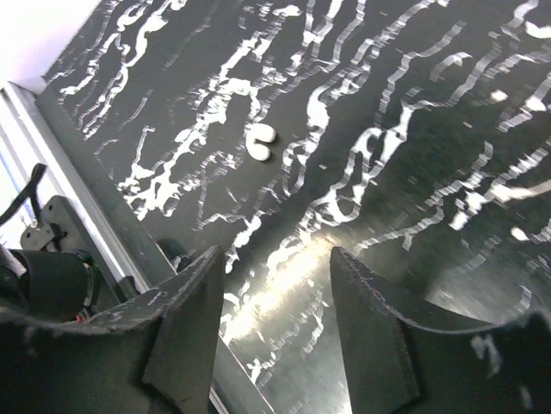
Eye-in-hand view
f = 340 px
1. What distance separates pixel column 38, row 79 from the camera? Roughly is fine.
45 centimeters.
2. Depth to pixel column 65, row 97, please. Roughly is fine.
39 centimeters.
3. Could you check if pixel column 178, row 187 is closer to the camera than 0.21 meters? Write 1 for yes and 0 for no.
0
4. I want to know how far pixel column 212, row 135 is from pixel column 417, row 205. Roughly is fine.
18 centimeters.
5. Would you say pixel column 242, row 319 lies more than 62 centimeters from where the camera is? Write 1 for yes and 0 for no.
0
